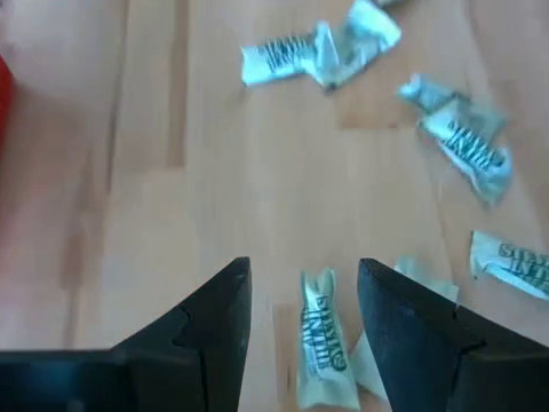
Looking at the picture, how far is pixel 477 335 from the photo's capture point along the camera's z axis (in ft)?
0.205

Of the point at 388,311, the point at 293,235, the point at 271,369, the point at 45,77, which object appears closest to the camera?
the point at 388,311

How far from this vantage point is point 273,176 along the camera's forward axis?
202 mm

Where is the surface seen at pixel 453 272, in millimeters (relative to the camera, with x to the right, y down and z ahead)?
(85, 32, 176)

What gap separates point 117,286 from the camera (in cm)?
18.6

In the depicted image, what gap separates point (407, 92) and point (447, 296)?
0.109m

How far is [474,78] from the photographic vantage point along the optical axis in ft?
0.702

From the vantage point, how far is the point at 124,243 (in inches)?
7.66

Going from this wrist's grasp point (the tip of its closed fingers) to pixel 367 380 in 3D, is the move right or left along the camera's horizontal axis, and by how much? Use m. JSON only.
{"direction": "right", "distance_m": 0.031}

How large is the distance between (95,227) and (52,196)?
3.5 cm

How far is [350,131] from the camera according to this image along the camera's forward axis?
0.208 m

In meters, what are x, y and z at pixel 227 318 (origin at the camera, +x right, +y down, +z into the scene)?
(-0.009, 0.022, 0.071)

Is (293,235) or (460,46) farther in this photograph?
(460,46)

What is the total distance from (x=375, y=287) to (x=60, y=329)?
0.164m

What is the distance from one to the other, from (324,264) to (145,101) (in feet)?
0.480

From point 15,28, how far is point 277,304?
0.872 feet

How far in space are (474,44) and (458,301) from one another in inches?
6.09

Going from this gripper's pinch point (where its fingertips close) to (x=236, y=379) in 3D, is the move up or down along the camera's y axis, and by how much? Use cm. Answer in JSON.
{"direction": "down", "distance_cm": 1.9}

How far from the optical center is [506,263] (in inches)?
6.52

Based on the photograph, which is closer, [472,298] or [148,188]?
[472,298]

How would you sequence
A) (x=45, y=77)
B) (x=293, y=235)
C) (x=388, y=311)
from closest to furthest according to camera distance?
1. (x=388, y=311)
2. (x=293, y=235)
3. (x=45, y=77)

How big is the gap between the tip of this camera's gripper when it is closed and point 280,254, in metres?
0.077

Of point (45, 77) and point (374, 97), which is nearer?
point (374, 97)

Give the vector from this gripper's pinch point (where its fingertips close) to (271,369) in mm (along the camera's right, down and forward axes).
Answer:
(-11, 54, 57)

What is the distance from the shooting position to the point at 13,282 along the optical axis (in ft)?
0.627

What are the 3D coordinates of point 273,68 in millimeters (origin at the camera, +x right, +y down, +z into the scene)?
(0, -82, 221)

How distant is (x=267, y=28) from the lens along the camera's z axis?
0.788ft
